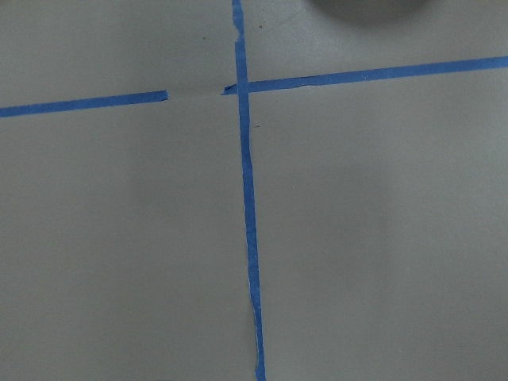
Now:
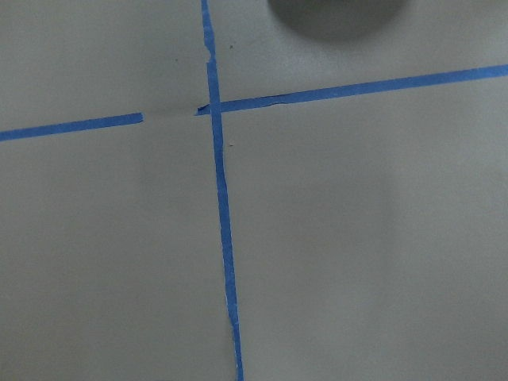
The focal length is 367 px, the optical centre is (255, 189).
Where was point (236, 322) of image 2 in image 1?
[258, 307]
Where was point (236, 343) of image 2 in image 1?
[257, 328]
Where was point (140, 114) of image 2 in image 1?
[165, 92]
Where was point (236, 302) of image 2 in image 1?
[258, 285]
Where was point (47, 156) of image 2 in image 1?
[67, 132]
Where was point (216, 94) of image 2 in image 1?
[243, 74]
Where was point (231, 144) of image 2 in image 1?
[258, 125]
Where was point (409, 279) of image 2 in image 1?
[436, 267]
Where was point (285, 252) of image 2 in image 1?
[310, 236]
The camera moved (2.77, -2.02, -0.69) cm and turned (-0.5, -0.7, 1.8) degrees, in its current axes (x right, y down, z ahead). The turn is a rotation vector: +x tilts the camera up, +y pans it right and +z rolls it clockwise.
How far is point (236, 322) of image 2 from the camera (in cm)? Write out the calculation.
Match in image 1: (258, 307)
Lens distortion: small
Corrected for the turn = (258, 307) rotated by (0.5, 0.7, -1.8) degrees = (266, 303)
Disparity in x = 266 − 236 = 30 px
Pixels from centre = 266 − 255 = 11 px
Depth = (focal length × move right − pixels from centre × move ahead) ÷ disparity = (367 × 2.77 − 11 × (-0.69)) ÷ 30 = (1016.59 − (-7.59)) ÷ 30 = 1024.18 ÷ 30 = 34.1 cm
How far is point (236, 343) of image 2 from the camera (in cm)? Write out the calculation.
Match in image 1: (257, 328)
Lens distortion: small
Corrected for the turn = (257, 328) rotated by (0.5, 0.7, -1.8) degrees = (266, 324)
Disparity in x = 266 − 236 = 30 px
Pixels from centre = 266 − 255 = 11 px
Depth = (focal length × move right − pixels from centre × move ahead) ÷ disparity = (367 × 2.77 − 11 × (-0.69)) ÷ 30 = (1016.59 − (-7.59)) ÷ 30 = 1024.18 ÷ 30 = 34.1 cm
